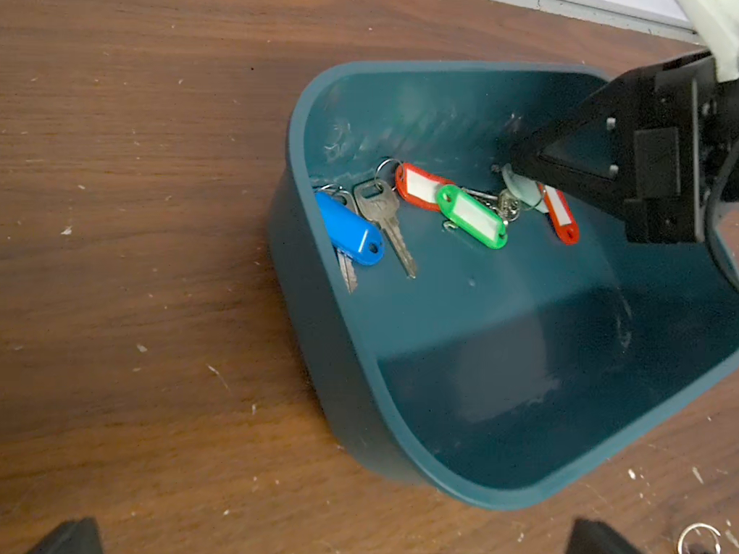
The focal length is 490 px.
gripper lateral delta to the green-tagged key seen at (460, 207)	Right: 7.8 centimeters
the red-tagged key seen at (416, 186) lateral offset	Right: 5.3 centimeters
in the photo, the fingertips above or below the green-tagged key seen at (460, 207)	Below
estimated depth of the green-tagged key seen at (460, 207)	27.7 centimeters
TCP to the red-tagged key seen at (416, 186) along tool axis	19.8 centimeters
